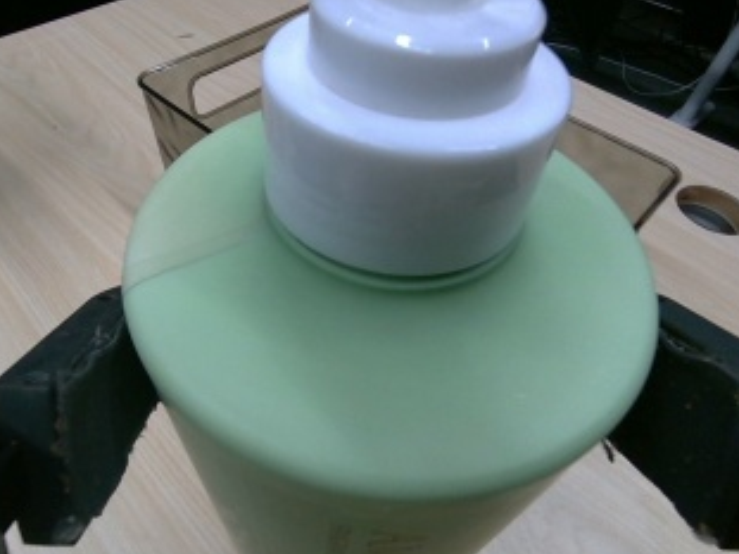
i need the depth for pixel column 642, row 279
I need it in centimeters. Digits only. 7.7
How far away from the viewer does pixel column 200, row 222 sit in centimeters? Digits only. 7.3
Can you measure pixel column 642, row 279 to pixel column 402, row 521 in centimeters? Digits only. 4.8
I need to know which is nearer the camera, pixel column 20, row 184 or pixel column 84, row 455. pixel column 84, row 455
Is it pixel column 402, row 521 or pixel column 34, row 200 that's closer to the camera? pixel column 402, row 521
Pixel column 450, row 82 is how far from the camera in centimeters? Digits only. 5.2
Length of the straight line joining pixel column 84, row 455 and pixel column 200, row 222 in centimeters? Digits only. 3.5
